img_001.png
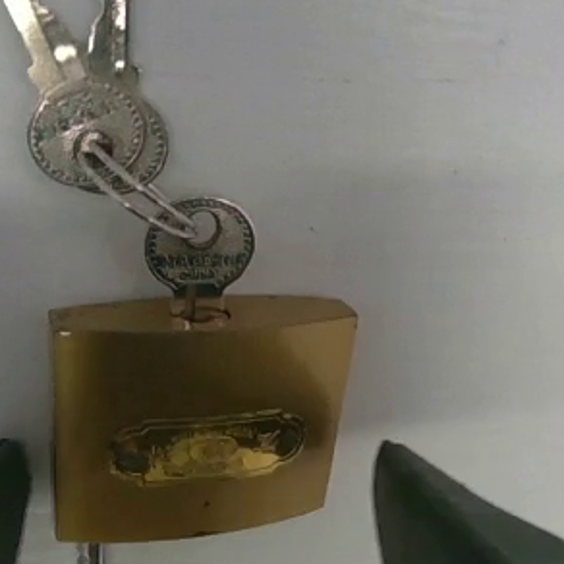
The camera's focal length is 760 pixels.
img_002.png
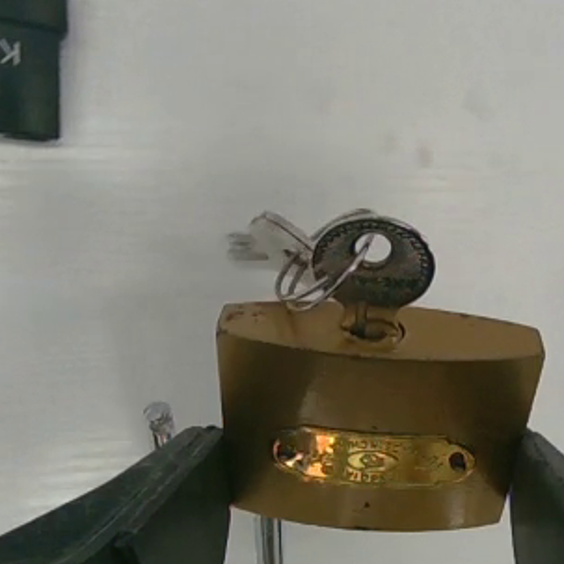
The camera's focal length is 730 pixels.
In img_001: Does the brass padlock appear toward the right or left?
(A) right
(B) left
(B)
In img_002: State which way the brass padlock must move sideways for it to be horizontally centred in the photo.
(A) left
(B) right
(A)
